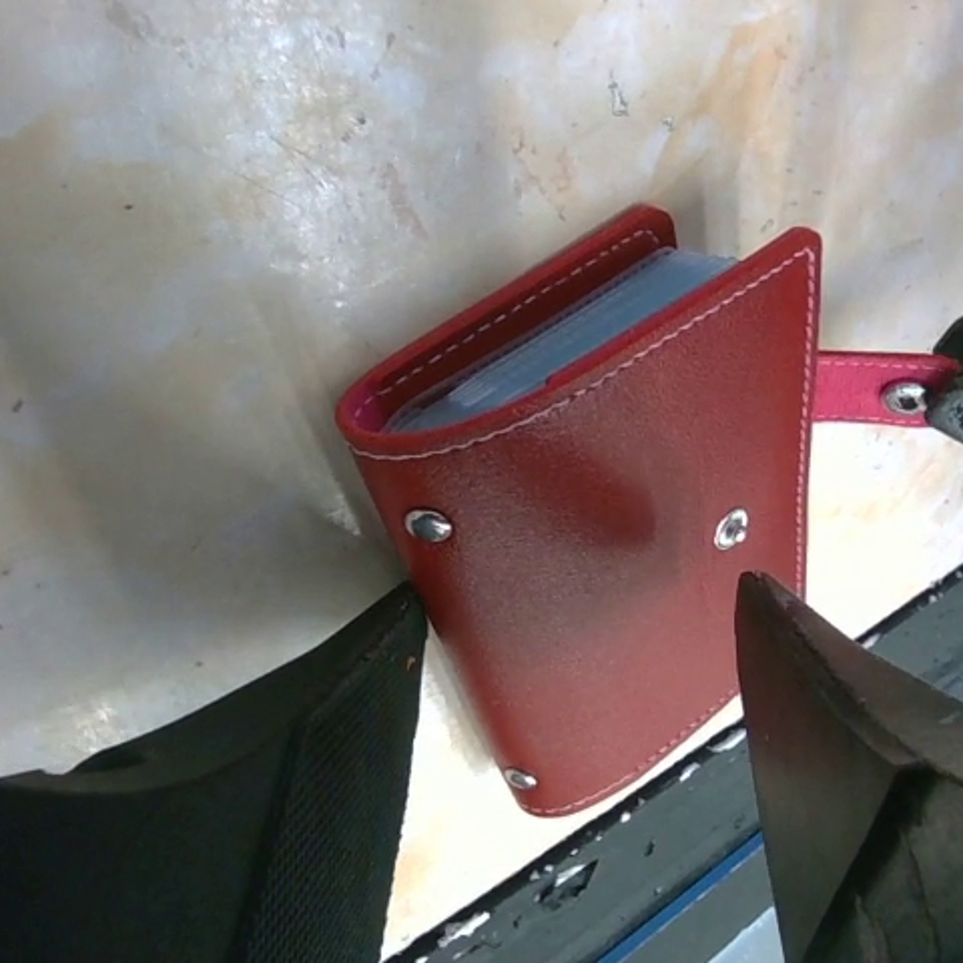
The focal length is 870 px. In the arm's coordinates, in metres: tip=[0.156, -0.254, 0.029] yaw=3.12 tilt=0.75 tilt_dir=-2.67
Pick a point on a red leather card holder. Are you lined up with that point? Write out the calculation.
Red leather card holder: pixel (614, 492)
Where the gripper would land if lowered straight down: (584, 594)
Gap right in the picture ≈ 0.004 m
Gap up in the picture ≈ 0.020 m
Picture right, in the arm's axes = (cos(yaw), sin(yaw)) = (cos(3.12), sin(3.12)) = (-1.000, 0.022)
Picture up, in the arm's axes = (-sin(yaw), cos(yaw)) = (-0.022, -1.000)
Move = gap right × picture right + gap up × picture up = 0.004 × (-1.000, 0.022) + 0.020 × (-0.022, -1.000) = (-0.004, -0.020) m
Goal = tip + move = (0.156, -0.254) + (-0.004, -0.020) = (0.152, -0.274) m
Length of the move = √((-0.004)² + (-0.020)²) = 0.02040 m
Lined up (within 0.02 m)? 0.02040 ≥ 0.02, so no
